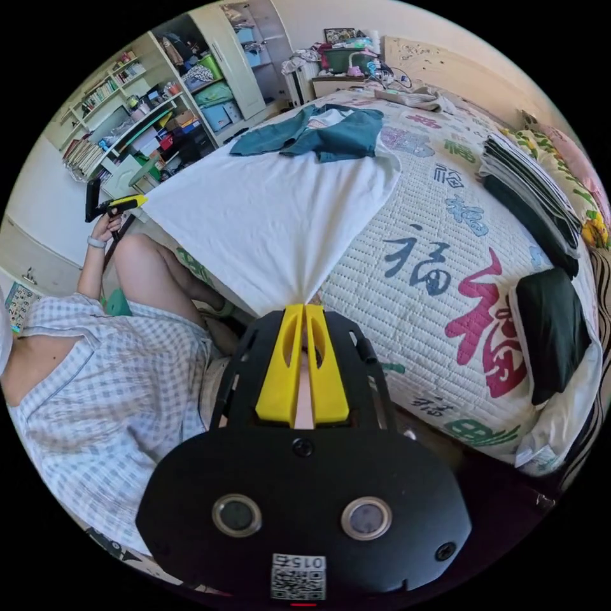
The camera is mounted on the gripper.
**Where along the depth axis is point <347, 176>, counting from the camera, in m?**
Estimated at 0.220 m.

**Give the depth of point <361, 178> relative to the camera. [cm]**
About 21.4 cm.

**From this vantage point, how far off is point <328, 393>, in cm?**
The depth is 6.5 cm.

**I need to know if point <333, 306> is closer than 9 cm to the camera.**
no

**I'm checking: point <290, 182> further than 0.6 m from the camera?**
no

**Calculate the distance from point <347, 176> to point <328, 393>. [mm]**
roughly 283 mm

